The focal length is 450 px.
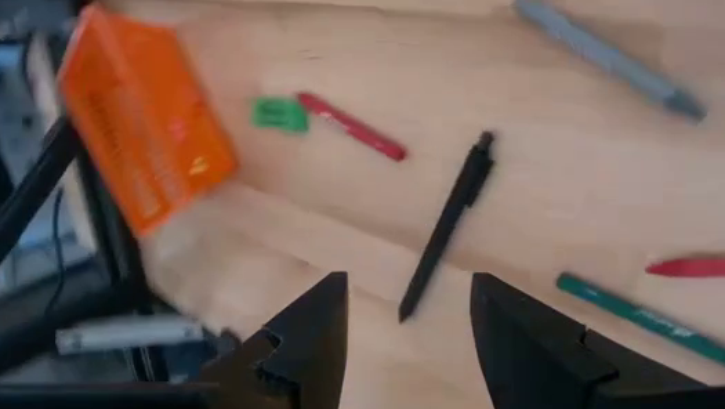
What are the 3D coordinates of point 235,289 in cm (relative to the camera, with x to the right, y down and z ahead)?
(-12.3, 8.3, 43.7)

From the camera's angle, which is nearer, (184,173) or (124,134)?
(184,173)

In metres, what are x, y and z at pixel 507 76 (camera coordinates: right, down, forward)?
(0.069, -0.060, 0.211)

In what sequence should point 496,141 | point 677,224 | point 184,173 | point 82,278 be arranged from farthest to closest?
point 82,278 > point 184,173 > point 496,141 > point 677,224

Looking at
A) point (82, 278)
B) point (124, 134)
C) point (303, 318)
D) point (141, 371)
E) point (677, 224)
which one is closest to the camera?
point (303, 318)

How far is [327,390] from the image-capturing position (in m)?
0.080

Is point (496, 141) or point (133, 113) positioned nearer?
point (496, 141)

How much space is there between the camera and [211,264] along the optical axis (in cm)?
45.0

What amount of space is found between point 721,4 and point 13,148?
0.905 meters

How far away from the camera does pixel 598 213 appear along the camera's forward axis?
205 millimetres

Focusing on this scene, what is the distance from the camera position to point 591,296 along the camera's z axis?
0.216 metres

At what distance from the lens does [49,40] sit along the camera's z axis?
46.6 centimetres

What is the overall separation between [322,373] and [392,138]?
7.95 inches

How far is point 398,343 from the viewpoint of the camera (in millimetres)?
319

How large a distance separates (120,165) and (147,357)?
1.074 ft

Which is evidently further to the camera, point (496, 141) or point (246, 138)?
point (246, 138)

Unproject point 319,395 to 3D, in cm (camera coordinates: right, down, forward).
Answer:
(-0.7, 3.2, 7.4)

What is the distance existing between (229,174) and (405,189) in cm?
16.9

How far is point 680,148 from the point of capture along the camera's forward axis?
178 mm

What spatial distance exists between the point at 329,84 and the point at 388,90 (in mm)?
44

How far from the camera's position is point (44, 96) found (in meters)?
0.555

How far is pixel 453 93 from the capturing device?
23.0cm

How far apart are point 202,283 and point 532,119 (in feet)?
1.266
